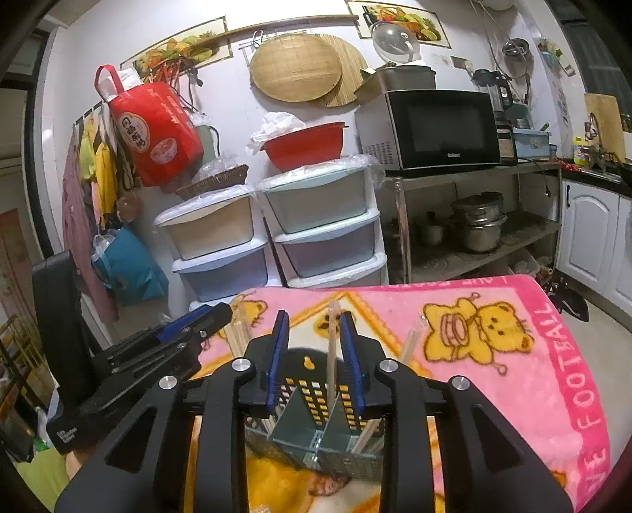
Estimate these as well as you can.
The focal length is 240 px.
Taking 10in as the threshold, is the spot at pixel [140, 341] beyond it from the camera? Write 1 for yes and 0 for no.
0
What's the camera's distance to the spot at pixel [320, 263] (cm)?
Approx. 78.9cm
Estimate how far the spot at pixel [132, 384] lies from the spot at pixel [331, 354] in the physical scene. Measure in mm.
Approx. 157mm
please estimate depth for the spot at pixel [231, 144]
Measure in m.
Approx. 0.893m
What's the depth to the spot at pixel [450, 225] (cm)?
Approx. 96.5cm
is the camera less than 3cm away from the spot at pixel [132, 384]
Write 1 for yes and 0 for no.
0
